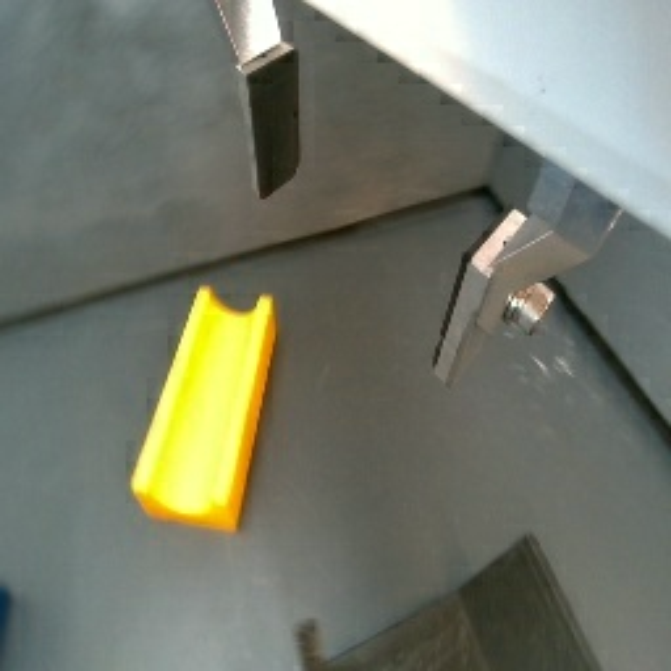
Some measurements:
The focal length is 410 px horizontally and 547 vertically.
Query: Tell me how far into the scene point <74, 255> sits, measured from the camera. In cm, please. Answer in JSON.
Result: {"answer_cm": 27.6}
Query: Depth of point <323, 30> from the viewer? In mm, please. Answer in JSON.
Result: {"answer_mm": 298}
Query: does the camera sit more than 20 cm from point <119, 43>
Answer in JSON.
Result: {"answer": true}
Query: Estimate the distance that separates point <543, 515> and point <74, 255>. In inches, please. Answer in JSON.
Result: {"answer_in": 12.4}
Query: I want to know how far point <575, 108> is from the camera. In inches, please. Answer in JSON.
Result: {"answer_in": 2.5}
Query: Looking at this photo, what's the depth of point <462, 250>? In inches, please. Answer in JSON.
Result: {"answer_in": 12.5}
